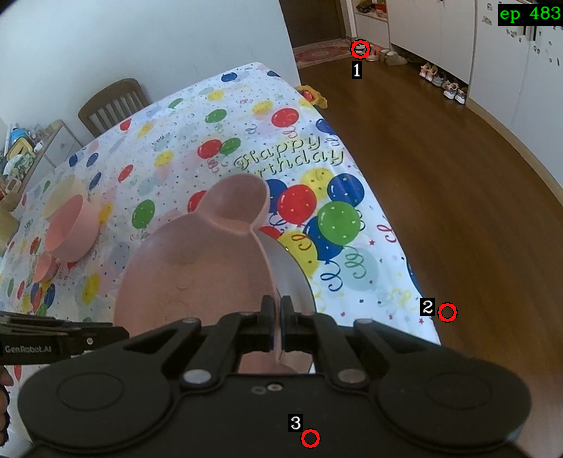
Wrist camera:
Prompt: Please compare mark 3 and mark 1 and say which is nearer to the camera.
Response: Mark 3

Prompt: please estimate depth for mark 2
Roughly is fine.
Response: 81 cm

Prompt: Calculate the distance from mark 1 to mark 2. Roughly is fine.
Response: 252 cm

